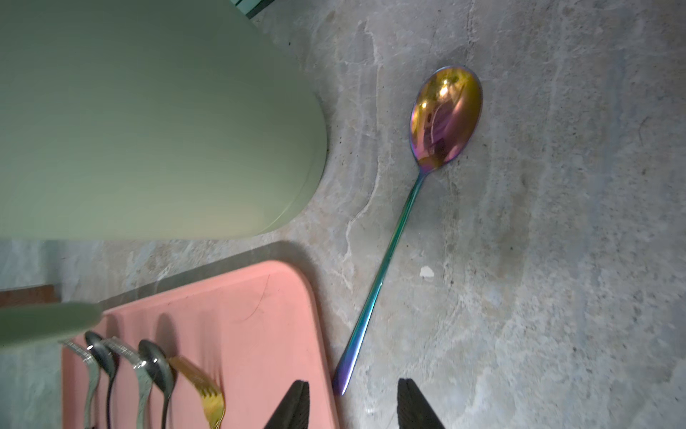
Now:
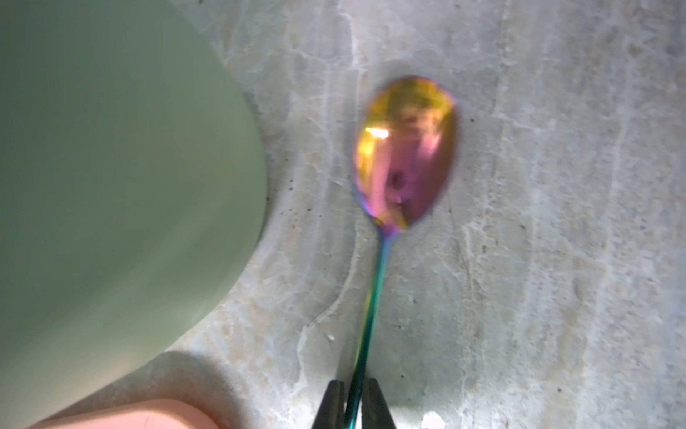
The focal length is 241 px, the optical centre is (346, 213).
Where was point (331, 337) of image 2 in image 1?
[364, 225]
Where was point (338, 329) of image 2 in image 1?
[368, 221]
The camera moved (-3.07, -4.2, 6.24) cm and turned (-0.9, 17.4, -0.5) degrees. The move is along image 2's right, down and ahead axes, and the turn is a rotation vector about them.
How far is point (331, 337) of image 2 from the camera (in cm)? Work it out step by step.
In image 1: (364, 225)
Lens distortion: small, but non-square pixels can throw off triangulation
Depth by eye ≈ 9.9 cm
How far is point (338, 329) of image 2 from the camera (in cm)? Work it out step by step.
In image 1: (368, 221)
Lens distortion: small, but non-square pixels can throw off triangulation
Depth by eye ≈ 9.8 cm
